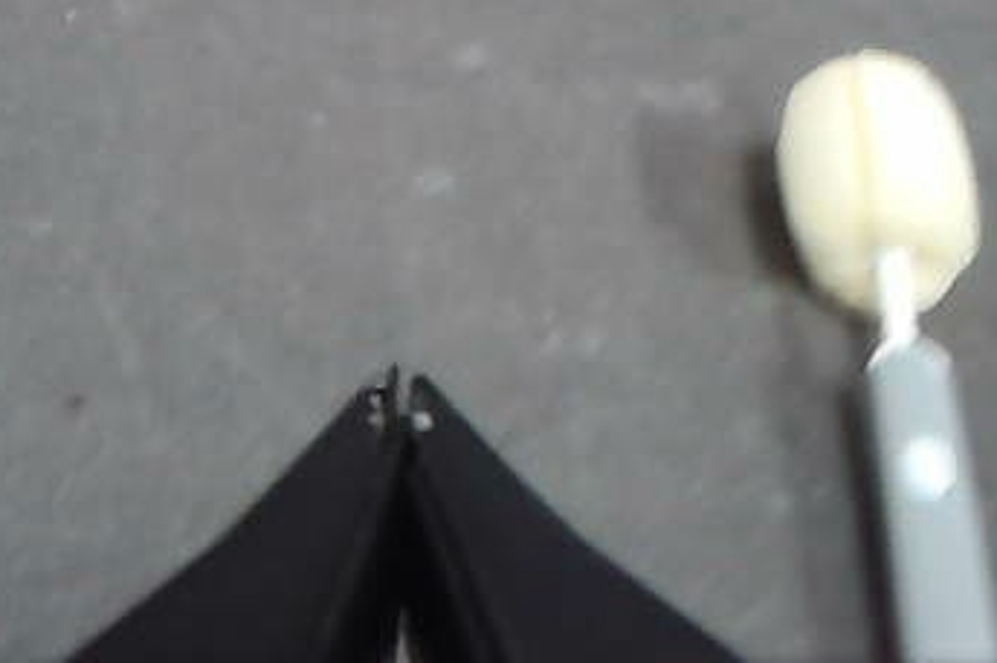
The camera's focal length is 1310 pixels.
**By how much, and which way, is the brush handle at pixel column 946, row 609 off to the side of the gripper (millimeters)? No need to be exact.**
right 114 mm

**With 200 mm more along my pointing direction, would I still be short of the brush handle?**
no

**What's the vertical misalignment between the gripper heading and the brush handle, seen in the wrist cam (millimeters)? No need to be exact.**
down 114 mm

